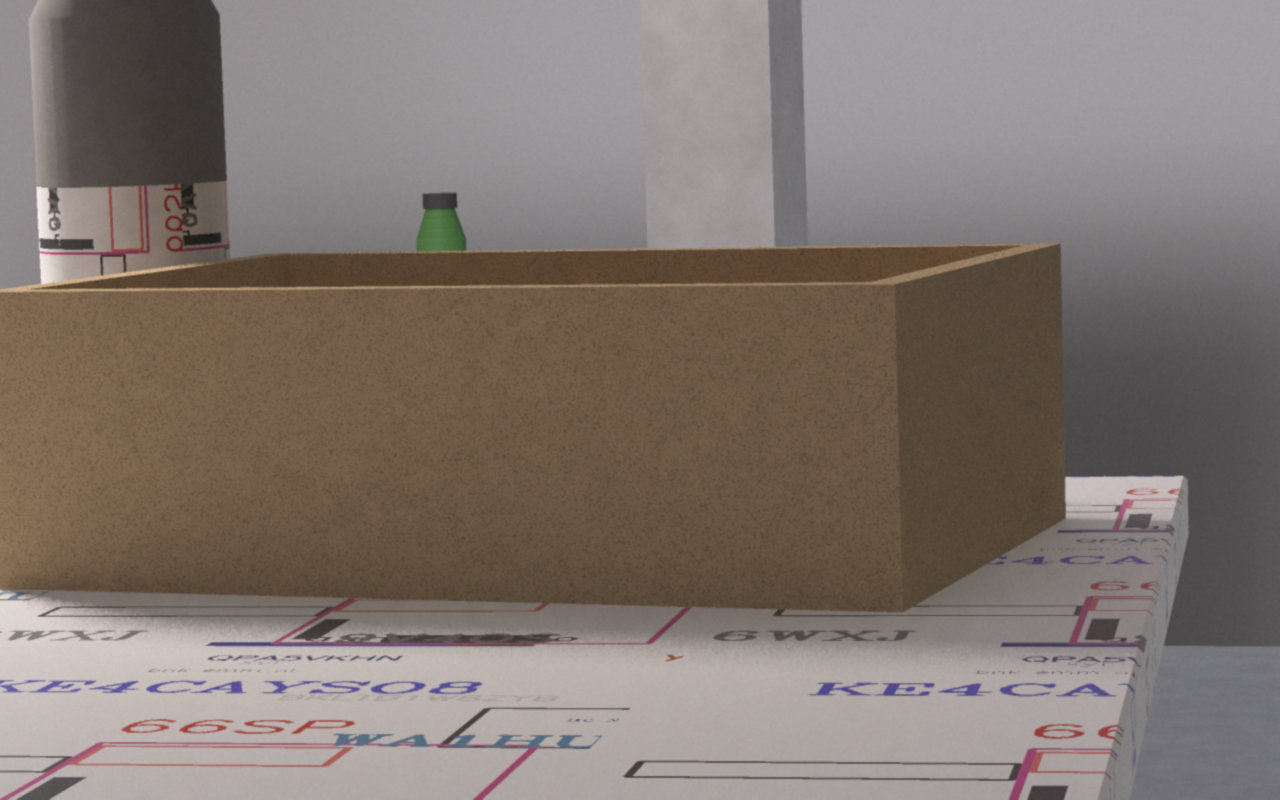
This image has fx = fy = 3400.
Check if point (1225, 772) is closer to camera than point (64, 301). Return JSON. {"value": false}
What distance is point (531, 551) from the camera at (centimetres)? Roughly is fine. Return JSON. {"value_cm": 129}
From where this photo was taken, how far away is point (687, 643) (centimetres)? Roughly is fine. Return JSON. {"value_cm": 119}
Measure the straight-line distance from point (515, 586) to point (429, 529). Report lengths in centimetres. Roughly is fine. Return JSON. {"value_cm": 4}
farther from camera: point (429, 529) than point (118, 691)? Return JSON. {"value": true}
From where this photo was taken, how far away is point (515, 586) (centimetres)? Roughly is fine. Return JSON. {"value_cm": 129}
